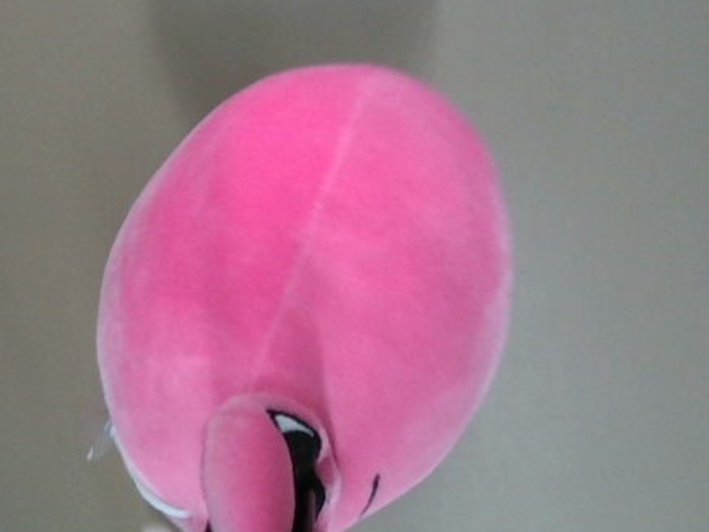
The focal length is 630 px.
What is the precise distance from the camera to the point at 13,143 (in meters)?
0.44

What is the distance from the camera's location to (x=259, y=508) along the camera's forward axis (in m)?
0.17

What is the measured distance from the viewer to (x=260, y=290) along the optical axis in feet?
0.74

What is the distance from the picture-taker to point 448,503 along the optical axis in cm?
53.8

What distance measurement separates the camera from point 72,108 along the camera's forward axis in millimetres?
426

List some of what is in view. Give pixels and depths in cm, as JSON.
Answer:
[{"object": "pink toy", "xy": [309, 292], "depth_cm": 22.7}]

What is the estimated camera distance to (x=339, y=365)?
225 mm

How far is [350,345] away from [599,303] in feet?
0.95

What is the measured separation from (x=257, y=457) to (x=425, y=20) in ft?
0.84

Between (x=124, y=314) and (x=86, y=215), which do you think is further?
(x=86, y=215)

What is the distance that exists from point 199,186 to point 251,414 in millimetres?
100

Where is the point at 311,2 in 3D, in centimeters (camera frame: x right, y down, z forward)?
(-2.4, -14.3, 35.4)

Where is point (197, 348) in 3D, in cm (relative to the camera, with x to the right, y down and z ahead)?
(-5.6, 2.9, 21.8)

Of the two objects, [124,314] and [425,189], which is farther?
[425,189]

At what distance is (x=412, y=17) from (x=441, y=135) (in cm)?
10.3

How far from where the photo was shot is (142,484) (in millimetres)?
231

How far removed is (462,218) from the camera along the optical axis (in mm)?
265

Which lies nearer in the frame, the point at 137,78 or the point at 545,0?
the point at 545,0
